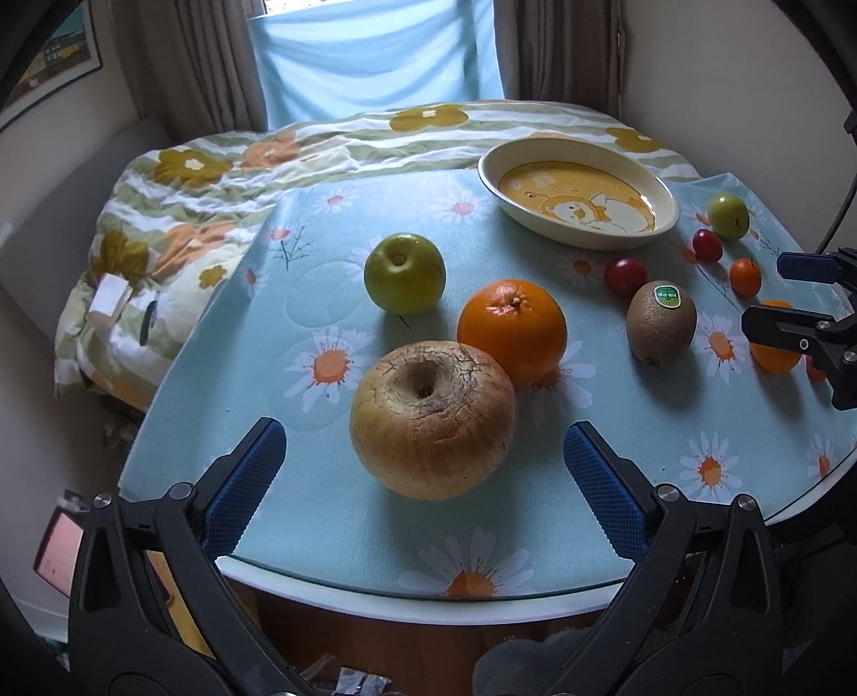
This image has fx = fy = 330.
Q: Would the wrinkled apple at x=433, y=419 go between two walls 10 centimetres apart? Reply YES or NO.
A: YES.
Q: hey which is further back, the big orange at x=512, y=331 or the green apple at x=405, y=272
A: The green apple.
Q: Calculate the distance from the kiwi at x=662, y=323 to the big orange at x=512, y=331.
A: 9.8 centimetres.
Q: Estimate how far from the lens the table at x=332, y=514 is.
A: 14.8 centimetres.
